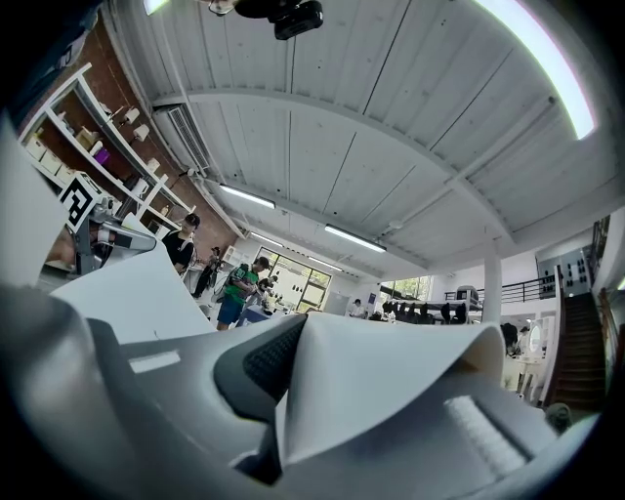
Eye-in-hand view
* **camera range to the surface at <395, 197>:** 179.8 centimeters
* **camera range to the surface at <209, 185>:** 337.2 centimeters
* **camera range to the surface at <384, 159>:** 139.5 centimeters
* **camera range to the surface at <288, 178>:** 228.5 centimeters
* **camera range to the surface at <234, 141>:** 185.2 centimeters
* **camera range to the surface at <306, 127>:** 139.2 centimeters
